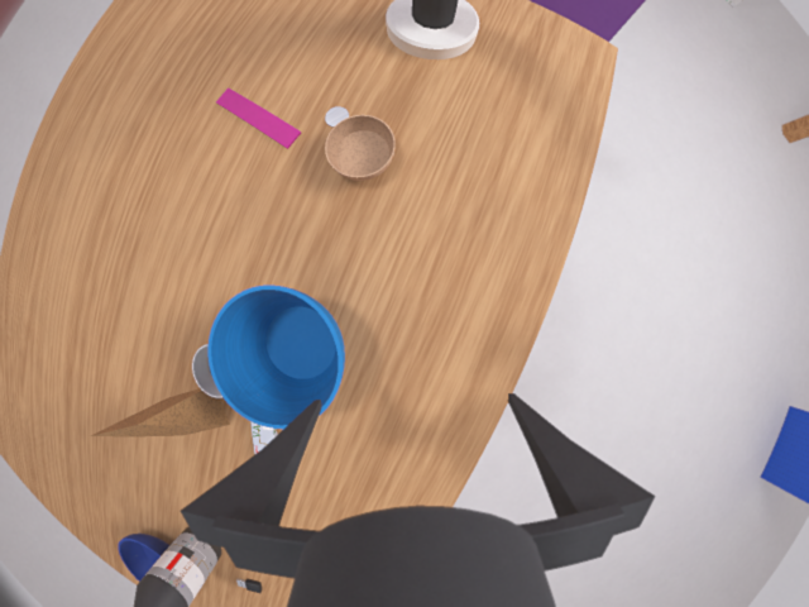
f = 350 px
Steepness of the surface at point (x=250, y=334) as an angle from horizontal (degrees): 74
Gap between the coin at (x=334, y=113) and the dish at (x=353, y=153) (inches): 0.5
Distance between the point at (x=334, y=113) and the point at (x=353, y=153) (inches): 1.8
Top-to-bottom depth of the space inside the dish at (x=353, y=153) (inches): 0.8
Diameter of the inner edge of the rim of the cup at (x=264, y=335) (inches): 3.5
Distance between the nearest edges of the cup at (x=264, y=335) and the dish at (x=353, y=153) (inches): 3.8
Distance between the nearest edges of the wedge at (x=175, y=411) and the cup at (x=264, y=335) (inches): 2.0
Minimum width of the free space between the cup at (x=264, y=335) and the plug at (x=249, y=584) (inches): 10.4
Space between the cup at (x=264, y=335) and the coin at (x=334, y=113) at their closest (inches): 5.9
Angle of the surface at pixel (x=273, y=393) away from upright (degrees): 14
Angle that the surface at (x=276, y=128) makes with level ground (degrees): 0
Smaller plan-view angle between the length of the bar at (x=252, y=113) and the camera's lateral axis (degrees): 37
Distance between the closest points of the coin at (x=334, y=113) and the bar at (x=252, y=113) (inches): 0.9
